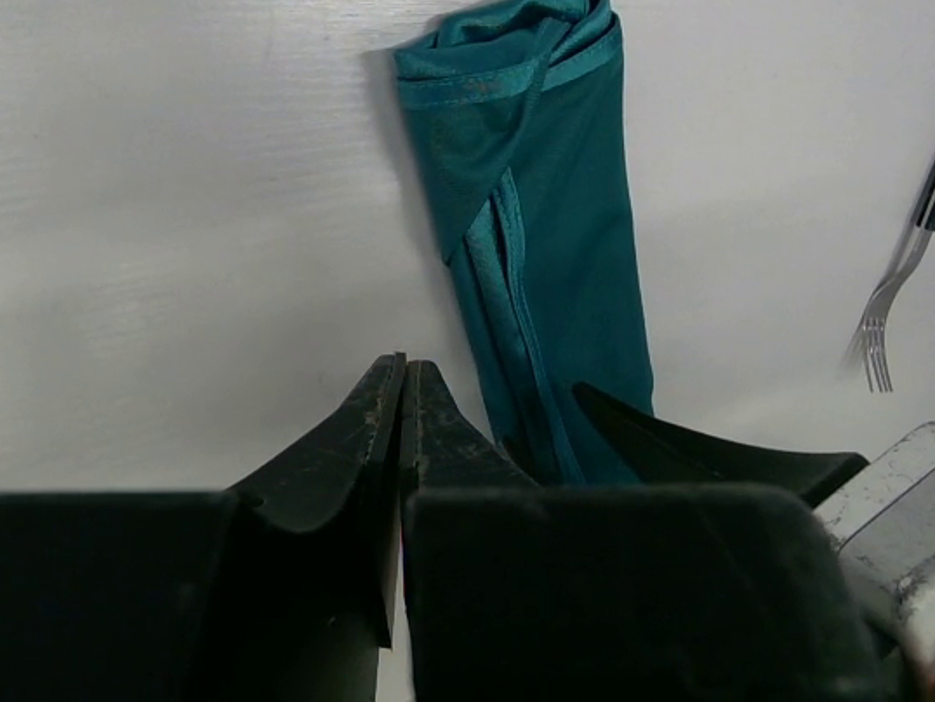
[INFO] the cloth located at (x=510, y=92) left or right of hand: Right.
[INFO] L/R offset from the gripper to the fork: Right: 277 millimeters.
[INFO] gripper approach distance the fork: 159 millimeters.
